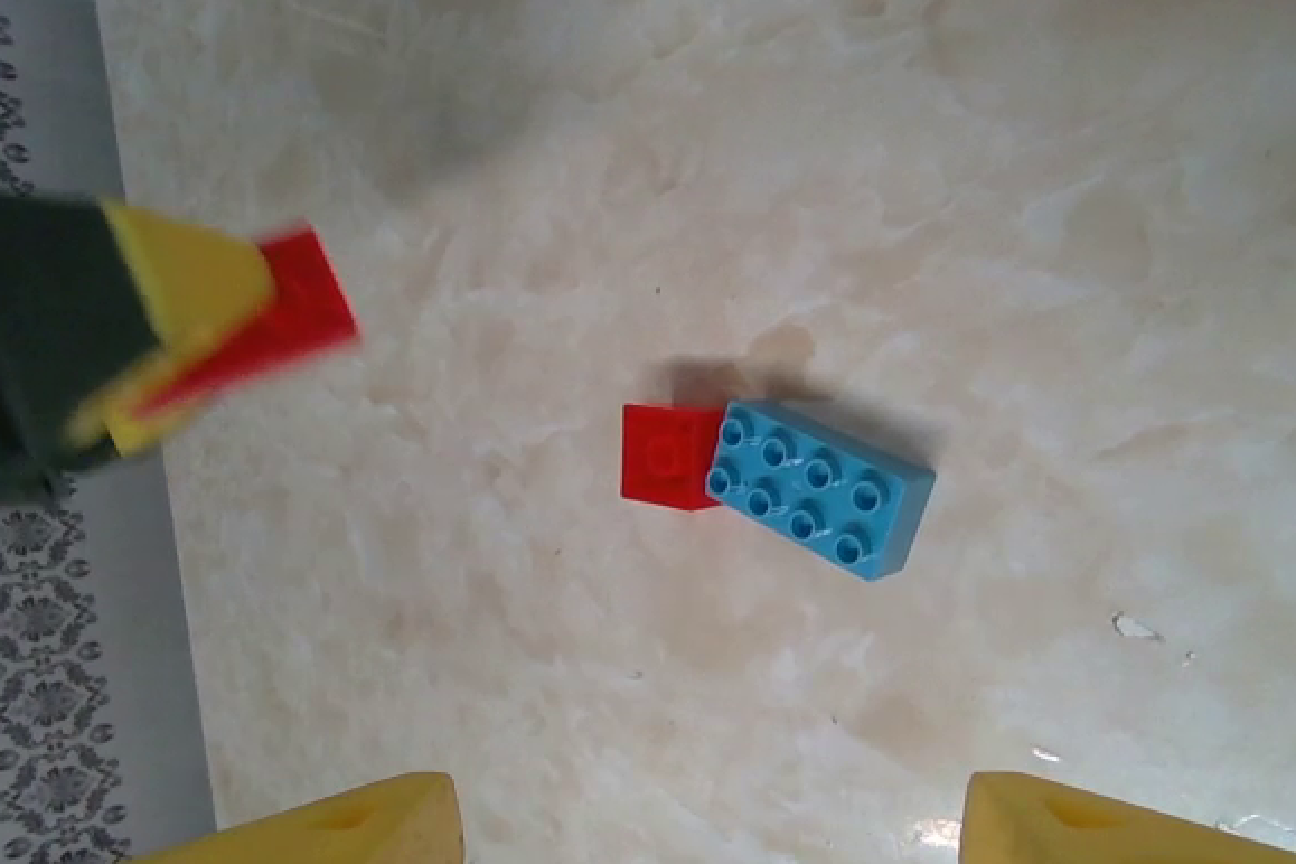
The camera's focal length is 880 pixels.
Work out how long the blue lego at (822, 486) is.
approx. 66 millimetres

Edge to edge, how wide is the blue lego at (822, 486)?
approx. 34 millimetres

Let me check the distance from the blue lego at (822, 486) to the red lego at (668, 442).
approx. 59 millimetres

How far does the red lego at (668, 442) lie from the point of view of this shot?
approx. 284 millimetres

